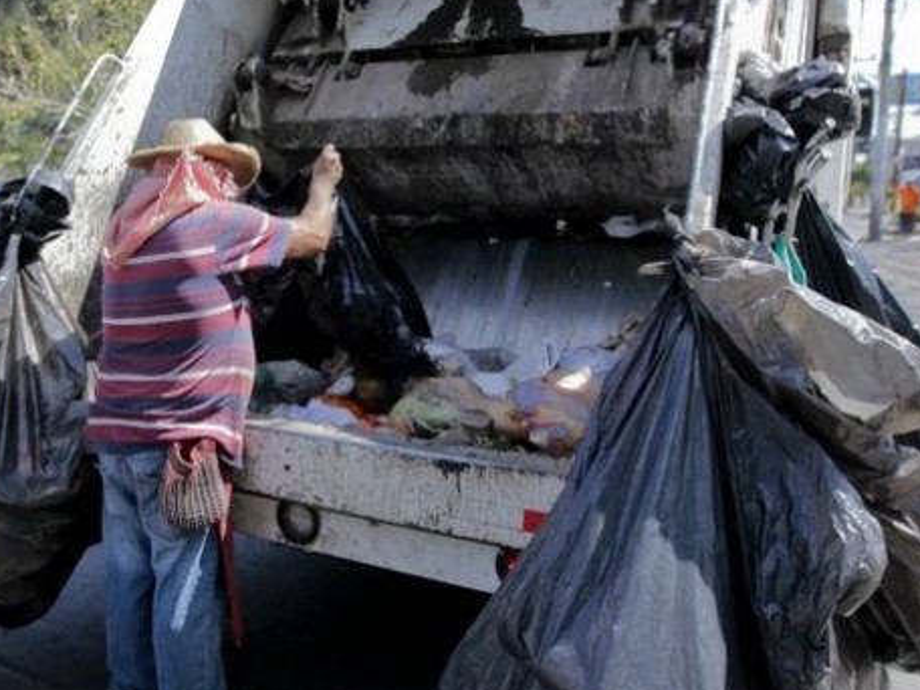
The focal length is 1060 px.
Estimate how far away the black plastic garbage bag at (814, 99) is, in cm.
248.9
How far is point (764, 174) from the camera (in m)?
2.367
